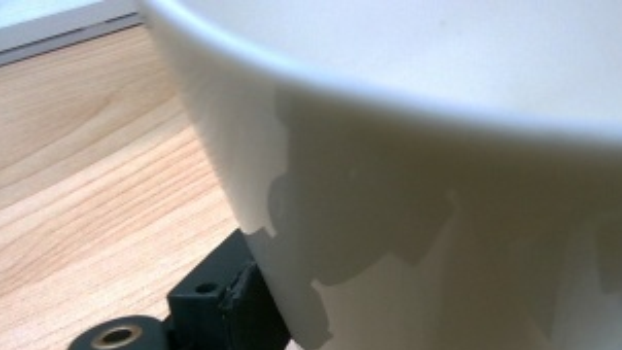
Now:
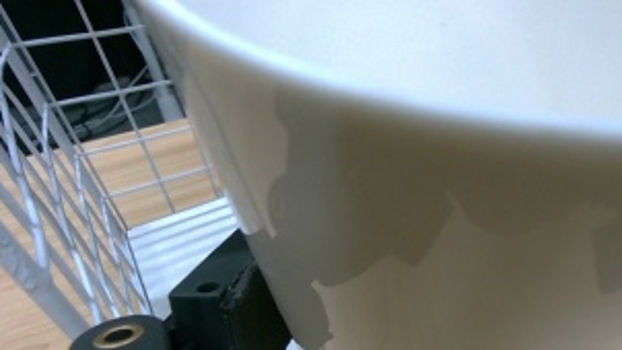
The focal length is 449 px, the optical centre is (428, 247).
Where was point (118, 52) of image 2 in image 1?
out of view
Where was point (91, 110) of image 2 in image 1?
out of view
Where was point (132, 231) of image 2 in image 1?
out of view
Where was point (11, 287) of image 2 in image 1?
out of view
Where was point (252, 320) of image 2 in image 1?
on the gripper
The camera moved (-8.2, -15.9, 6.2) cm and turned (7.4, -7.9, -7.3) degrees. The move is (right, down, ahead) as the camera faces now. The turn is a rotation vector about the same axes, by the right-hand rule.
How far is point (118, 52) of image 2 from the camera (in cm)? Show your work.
Same point in image 1: out of view, so can't triangulate
Depth by eye ~ 163.8 cm
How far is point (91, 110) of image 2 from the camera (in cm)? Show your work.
Same point in image 1: out of view, so can't triangulate
Depth by eye ~ 165.8 cm
